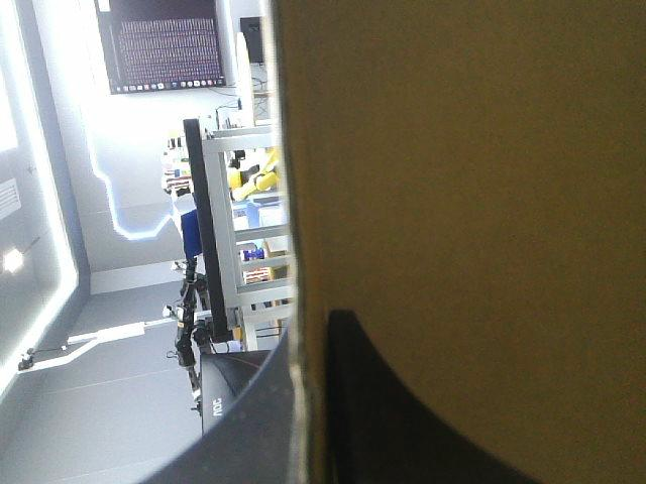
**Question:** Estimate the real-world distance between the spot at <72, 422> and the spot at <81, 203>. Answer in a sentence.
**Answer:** A straight line from the spot at <72, 422> to the spot at <81, 203> would be 245.5 cm long.

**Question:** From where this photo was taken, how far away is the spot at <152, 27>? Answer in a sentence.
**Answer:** The spot at <152, 27> lies at roughly 505.2 cm from the camera.

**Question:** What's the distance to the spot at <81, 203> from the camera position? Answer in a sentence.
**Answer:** The range from the camera to the spot at <81, 203> is 524.1 cm.

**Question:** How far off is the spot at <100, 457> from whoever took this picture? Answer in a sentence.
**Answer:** From the lens, the spot at <100, 457> is about 324.8 cm away.

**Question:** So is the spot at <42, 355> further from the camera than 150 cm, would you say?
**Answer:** Yep.

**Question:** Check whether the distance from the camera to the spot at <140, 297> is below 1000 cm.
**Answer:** Yep.

